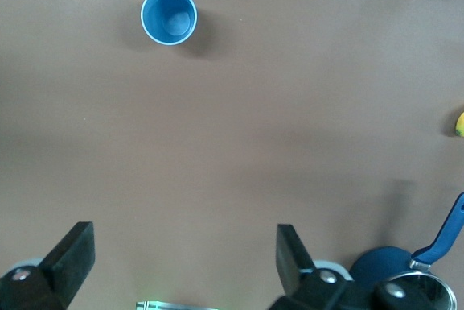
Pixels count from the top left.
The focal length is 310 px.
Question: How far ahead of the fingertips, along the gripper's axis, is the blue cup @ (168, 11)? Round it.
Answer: Approximately 0.39 metres

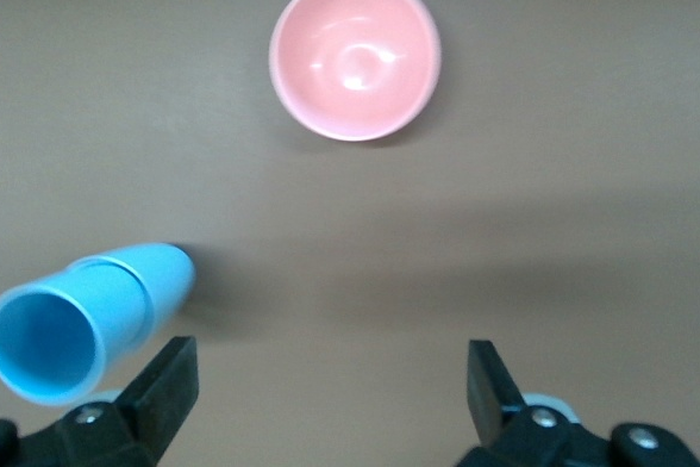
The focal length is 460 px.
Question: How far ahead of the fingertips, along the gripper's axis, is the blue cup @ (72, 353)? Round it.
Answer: Approximately 0.15 metres

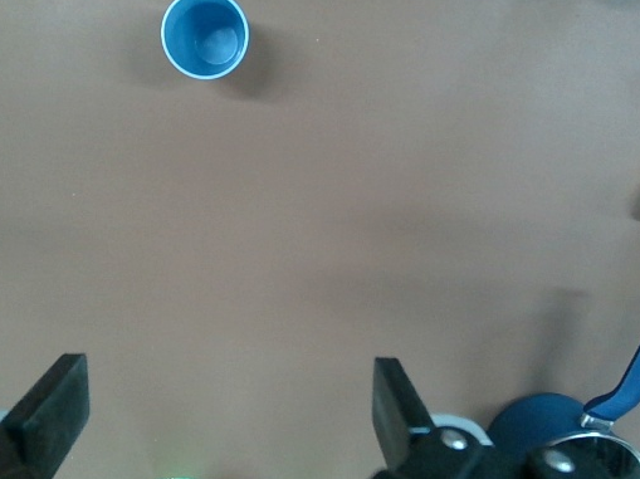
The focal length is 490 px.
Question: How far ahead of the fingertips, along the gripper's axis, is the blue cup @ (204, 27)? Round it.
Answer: Approximately 0.39 metres

